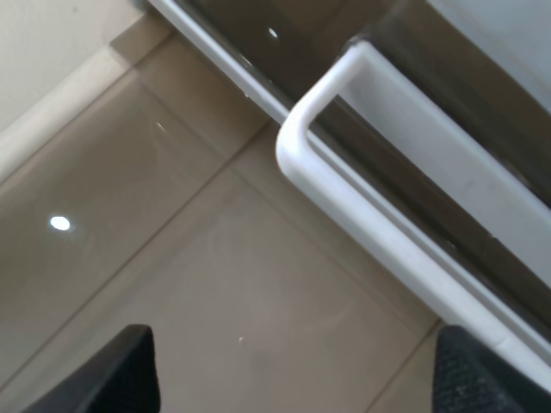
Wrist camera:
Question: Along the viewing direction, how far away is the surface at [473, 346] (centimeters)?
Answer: 10.4 cm

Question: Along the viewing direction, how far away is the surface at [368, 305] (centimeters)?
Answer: 27.3 cm

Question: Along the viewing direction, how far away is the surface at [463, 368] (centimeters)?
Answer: 10.0 cm

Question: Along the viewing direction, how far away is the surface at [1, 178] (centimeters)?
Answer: 24.2 cm

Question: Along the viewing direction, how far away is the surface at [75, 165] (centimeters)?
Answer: 25.0 cm

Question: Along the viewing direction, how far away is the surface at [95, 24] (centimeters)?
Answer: 26.0 cm

